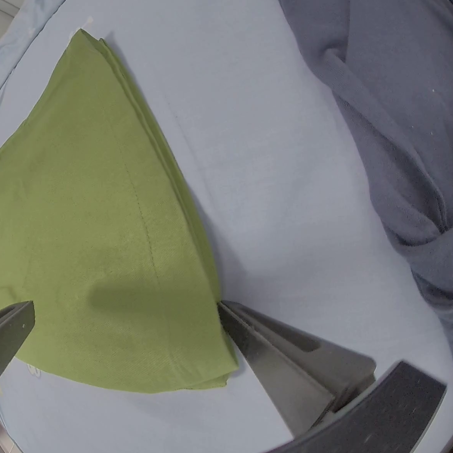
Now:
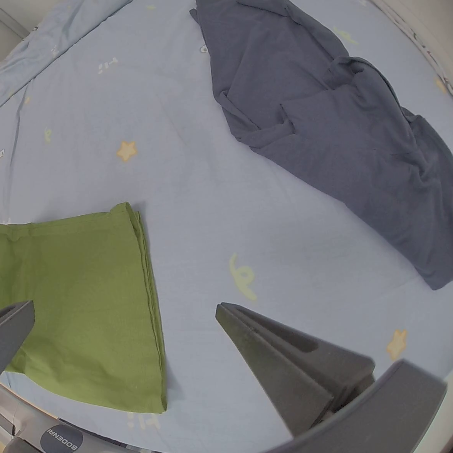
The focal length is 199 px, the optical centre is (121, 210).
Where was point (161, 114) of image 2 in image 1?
[164, 114]
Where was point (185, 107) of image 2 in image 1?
[225, 91]
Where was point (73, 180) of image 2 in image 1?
hidden
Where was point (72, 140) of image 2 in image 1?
hidden
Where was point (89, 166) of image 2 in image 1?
hidden
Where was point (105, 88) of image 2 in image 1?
hidden
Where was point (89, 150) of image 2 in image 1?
hidden
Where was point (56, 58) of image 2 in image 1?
[34, 37]
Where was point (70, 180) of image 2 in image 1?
hidden
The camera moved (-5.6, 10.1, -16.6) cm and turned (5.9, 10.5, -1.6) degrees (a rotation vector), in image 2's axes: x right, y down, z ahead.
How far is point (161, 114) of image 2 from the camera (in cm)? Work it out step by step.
In image 1: (164, 114)
Lens distortion: too large to triangulate
Estimated depth ≈ 28.4 cm
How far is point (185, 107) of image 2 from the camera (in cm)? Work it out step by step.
In image 1: (225, 91)
Lens distortion: too large to triangulate
Estimated depth ≈ 26.7 cm
